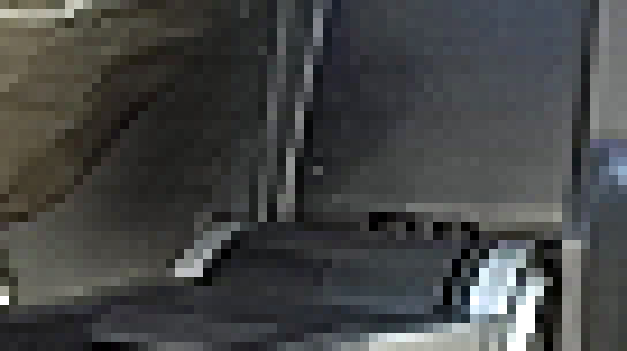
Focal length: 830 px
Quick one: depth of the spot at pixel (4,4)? 31.6 centimetres
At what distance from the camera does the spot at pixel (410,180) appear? 46.7 centimetres
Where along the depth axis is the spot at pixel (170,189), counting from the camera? 52.2 centimetres
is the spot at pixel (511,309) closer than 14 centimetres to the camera No
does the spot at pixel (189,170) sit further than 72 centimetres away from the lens No
